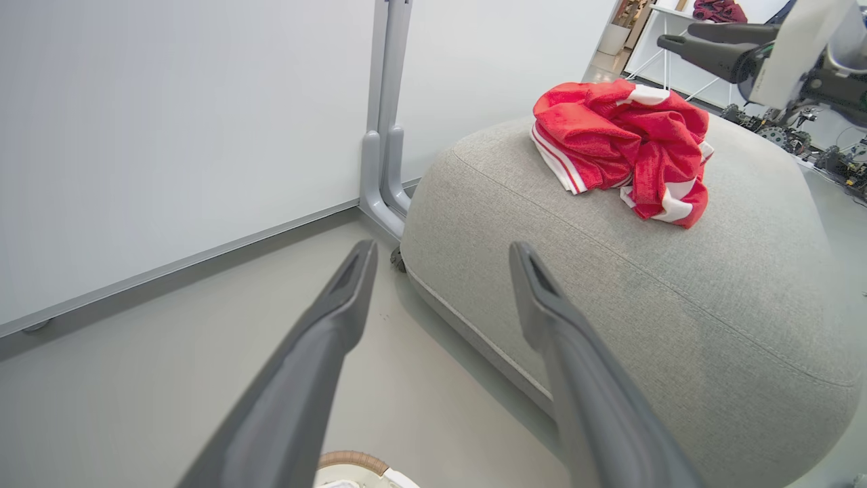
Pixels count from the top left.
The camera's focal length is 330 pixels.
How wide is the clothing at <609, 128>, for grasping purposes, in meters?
~0.117m
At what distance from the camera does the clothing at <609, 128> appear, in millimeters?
~360mm
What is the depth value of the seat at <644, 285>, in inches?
~13.3in
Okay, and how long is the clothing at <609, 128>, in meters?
~0.198m
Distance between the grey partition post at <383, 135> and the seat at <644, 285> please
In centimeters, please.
~56.5cm
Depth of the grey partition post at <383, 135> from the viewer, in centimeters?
~71.4cm
